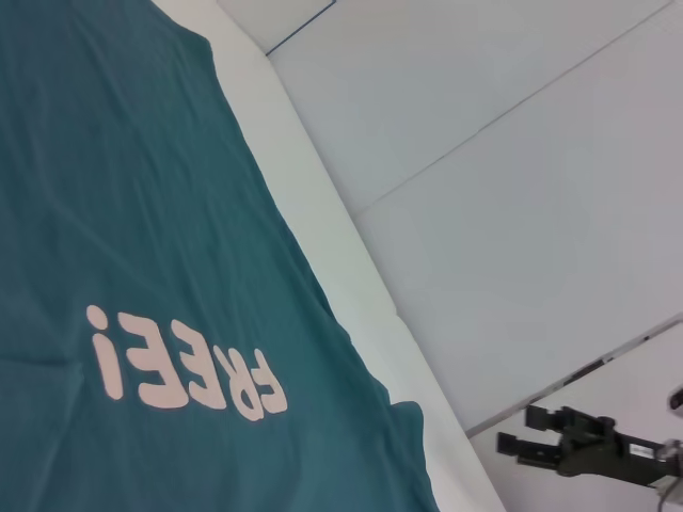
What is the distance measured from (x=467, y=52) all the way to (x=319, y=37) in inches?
11.30

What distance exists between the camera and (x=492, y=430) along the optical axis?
2.916 feet

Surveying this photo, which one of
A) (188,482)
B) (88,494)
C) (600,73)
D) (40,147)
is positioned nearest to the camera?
(88,494)

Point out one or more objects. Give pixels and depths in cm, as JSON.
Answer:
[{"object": "white counter", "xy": [330, 244], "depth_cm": 83.0}, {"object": "pale grey floor", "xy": [512, 180], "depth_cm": 97.9}, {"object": "blue shirt", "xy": [140, 244], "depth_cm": 39.2}]

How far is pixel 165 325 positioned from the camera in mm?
367

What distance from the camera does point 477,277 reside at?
961 mm

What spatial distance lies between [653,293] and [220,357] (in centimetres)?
66.1

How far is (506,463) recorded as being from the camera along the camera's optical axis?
34.15 inches

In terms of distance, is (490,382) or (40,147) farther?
(490,382)

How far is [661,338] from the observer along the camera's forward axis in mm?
833

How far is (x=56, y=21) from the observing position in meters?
0.473

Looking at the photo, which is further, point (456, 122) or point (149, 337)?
point (456, 122)

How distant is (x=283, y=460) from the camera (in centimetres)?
39.9

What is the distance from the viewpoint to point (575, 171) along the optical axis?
3.089ft

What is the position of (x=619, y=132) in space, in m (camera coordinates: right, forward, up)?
(0.402, 0.928, 0.181)

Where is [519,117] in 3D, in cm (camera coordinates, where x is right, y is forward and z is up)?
(28.2, 100.0, 21.9)

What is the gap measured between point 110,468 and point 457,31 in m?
0.979

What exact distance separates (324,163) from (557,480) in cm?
61.5
